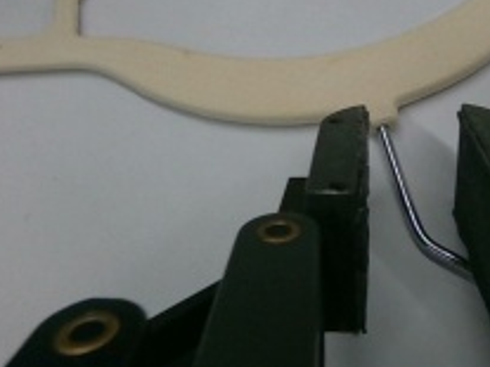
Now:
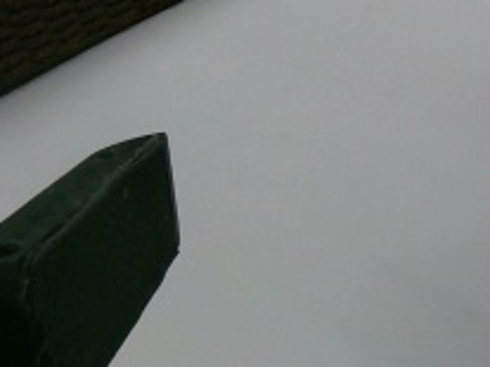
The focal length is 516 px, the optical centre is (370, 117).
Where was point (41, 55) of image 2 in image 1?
out of view
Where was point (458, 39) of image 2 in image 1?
out of view
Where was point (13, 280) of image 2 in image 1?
on the gripper
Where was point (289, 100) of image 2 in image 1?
out of view
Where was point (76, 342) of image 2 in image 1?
on the gripper
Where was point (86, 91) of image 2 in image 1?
out of view
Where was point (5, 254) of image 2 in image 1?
on the gripper
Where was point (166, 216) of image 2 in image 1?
on the gripper
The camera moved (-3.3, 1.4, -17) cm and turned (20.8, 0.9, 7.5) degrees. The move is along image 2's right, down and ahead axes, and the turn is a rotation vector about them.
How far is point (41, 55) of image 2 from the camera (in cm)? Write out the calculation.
In image 1: out of view, so can't triangulate
Depth ≈ 41.8 cm
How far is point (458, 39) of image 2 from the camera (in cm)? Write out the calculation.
In image 1: out of view, so can't triangulate
Depth ≈ 38.6 cm
